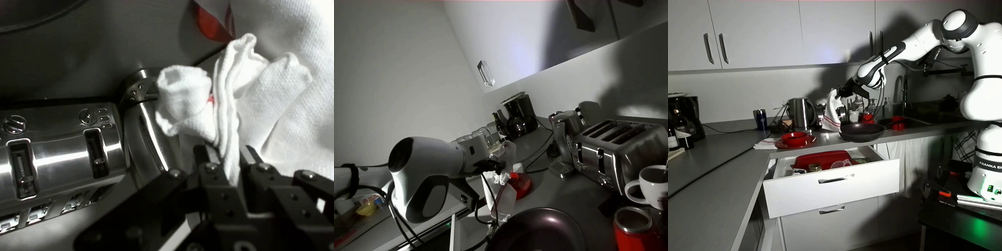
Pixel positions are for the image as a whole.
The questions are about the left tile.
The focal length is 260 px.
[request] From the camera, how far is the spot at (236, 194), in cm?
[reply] 10.0 cm
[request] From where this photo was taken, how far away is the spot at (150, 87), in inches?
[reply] 21.3 in
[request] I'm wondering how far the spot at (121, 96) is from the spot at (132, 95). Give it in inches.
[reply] 0.9 in
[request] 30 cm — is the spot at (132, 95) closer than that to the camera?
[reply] no
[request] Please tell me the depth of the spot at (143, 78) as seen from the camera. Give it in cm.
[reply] 50.5 cm
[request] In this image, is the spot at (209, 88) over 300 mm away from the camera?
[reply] no
